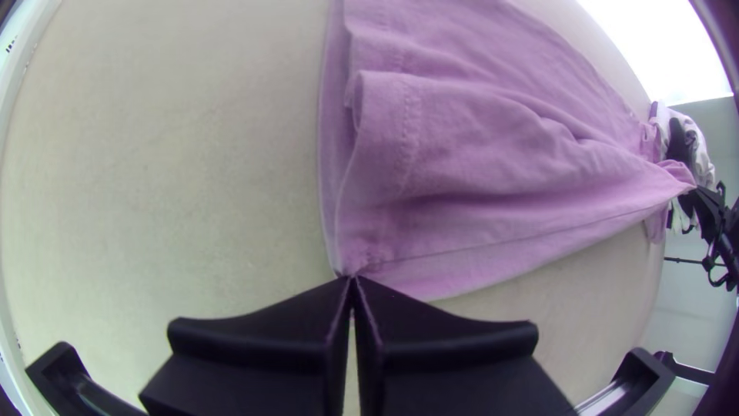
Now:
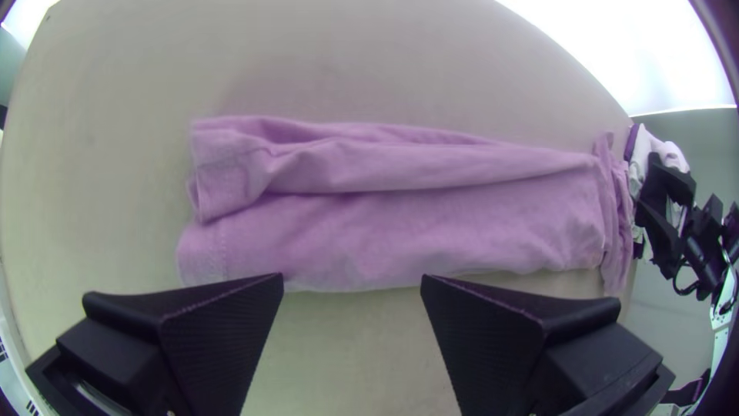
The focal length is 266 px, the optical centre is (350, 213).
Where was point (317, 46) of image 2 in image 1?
out of view
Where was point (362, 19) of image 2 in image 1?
out of view
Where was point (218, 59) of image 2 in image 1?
out of view
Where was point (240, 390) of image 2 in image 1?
on the gripper
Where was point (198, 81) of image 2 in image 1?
out of view
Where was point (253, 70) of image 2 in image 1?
out of view
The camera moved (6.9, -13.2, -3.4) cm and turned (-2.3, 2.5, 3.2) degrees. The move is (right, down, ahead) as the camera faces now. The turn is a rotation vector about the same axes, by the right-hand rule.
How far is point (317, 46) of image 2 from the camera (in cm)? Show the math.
In image 1: out of view, so can't triangulate
Depth: about 15.2 cm
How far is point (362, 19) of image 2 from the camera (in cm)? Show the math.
In image 1: out of view, so can't triangulate
Depth: about 15.9 cm
